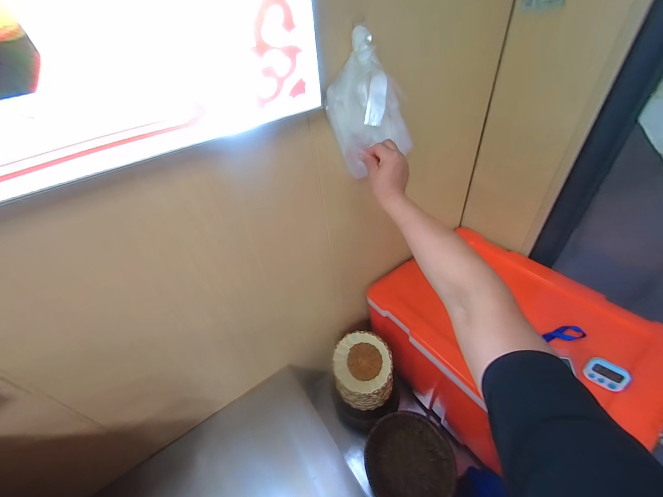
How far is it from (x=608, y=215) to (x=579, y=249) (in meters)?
0.248

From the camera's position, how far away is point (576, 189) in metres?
0.738

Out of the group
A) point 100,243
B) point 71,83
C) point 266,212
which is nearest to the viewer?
point 71,83

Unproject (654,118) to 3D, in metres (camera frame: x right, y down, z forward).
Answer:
(0.707, -0.284, 0.612)

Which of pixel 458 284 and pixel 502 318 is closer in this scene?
pixel 502 318

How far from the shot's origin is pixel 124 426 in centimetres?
60.9

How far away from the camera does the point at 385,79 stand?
0.456 m

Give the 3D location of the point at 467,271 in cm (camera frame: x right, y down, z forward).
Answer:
(16.9, 2.9, 34.8)

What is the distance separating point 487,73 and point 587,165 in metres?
0.341

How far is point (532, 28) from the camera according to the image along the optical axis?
2.103ft

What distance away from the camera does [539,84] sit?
680 millimetres

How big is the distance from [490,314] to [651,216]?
37.23 inches

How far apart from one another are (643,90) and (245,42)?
78.3 cm

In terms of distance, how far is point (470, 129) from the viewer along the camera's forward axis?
850 millimetres

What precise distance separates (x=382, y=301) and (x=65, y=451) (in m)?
0.761

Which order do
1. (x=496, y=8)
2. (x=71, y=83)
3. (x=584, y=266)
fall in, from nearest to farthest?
(x=71, y=83) < (x=496, y=8) < (x=584, y=266)

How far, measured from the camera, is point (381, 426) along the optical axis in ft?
2.537

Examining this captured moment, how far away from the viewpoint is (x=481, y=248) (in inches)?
37.85

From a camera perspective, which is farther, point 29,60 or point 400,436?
point 400,436

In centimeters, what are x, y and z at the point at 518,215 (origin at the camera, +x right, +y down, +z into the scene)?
(58.7, -10.3, 87.9)

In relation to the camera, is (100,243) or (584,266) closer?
(100,243)

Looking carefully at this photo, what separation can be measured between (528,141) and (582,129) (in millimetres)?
119

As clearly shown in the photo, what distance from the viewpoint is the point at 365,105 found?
486mm
